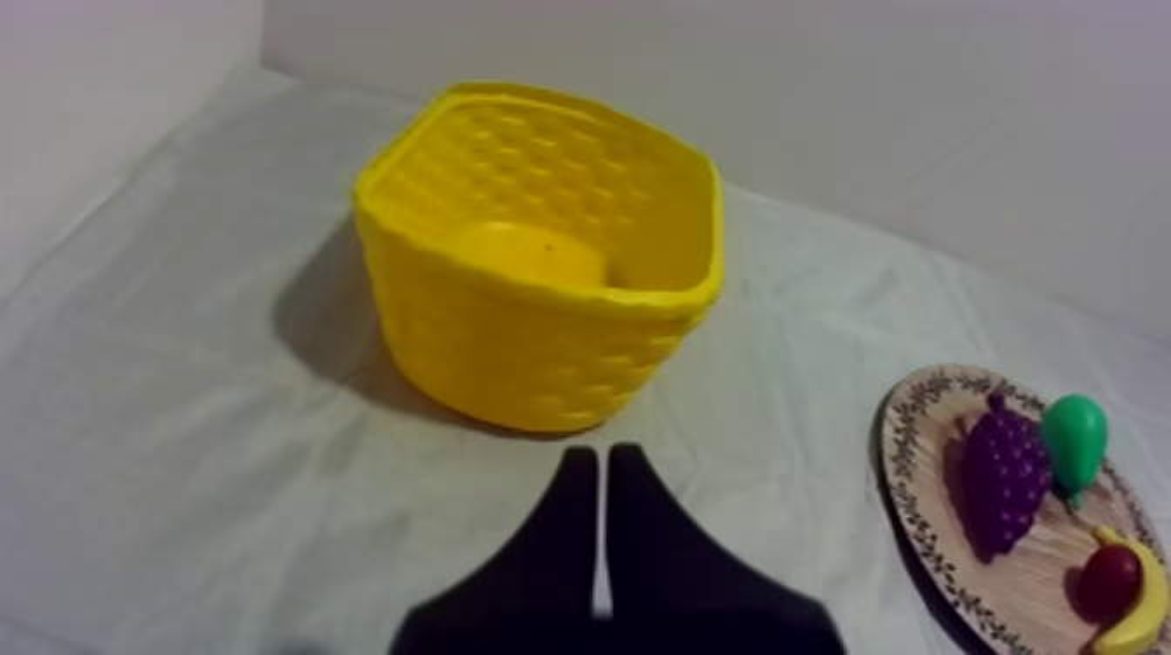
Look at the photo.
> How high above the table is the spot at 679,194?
about 3.2 in
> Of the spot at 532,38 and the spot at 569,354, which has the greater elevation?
the spot at 532,38
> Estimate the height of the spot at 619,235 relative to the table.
about 1.0 in
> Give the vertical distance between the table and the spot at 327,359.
about 0.0 in
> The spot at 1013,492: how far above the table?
about 1.5 in
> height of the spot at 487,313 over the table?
about 3.4 in
